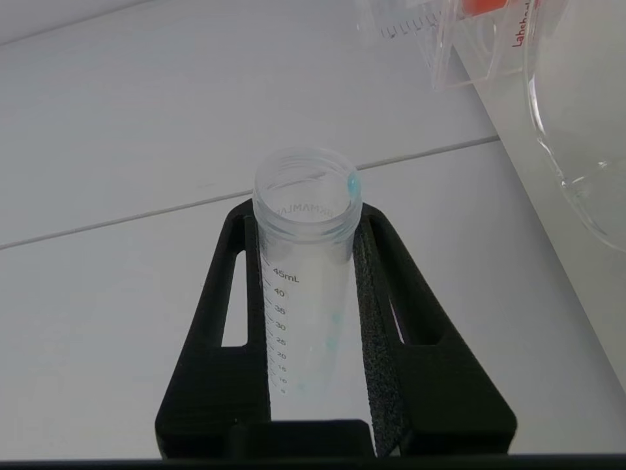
### From the camera's point of view, which is nearer: the spot at (176, 40) or the spot at (517, 93)?
The spot at (517, 93)

### From where the camera stands, is the spot at (565, 284) or the spot at (220, 177) closer?
The spot at (565, 284)

### If you measured straight from the spot at (517, 93) to the spot at (220, 177) with a ruler, what would you get?
27.9 cm

### depth from camera for the spot at (299, 83)
47.0 cm

### How far into the scene is the spot at (426, 104), counting from the camera?
44.7 cm

### How much distance separates the camera from the spot at (175, 78)?
49.0 cm

